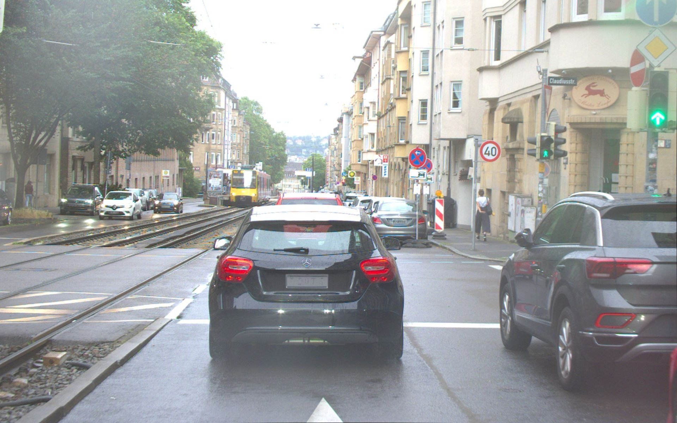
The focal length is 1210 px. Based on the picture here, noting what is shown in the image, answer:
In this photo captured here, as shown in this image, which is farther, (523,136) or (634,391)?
(523,136)

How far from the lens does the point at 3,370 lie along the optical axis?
1107 cm

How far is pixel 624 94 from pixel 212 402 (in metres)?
21.9

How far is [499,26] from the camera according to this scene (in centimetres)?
4341

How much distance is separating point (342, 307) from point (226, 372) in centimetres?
113

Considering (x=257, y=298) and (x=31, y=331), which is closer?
(x=257, y=298)

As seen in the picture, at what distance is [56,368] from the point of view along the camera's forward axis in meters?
10.7

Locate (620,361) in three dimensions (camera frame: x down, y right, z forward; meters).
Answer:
(1.12, 2.07, 8.81)

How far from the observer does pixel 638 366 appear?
28.7 ft

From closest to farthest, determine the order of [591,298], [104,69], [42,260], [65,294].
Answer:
[591,298], [65,294], [42,260], [104,69]

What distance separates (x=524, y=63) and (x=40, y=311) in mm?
27859

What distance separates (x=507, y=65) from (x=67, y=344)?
32741 mm

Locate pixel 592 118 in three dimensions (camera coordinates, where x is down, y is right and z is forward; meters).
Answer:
(-2.14, 6.26, 29.52)

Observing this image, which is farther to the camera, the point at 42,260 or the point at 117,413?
the point at 42,260

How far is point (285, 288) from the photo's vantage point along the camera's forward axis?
1004cm

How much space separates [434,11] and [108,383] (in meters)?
59.6

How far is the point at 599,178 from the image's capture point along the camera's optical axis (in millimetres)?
30310

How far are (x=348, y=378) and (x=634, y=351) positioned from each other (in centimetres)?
257

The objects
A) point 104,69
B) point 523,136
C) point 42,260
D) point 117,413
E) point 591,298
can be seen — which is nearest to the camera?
point 117,413

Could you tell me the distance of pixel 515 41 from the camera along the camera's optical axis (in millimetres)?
42513

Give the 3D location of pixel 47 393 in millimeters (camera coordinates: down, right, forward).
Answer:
(1475, -2301, 9607)

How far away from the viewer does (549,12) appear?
1427 inches

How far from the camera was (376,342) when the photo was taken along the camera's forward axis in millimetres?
10256
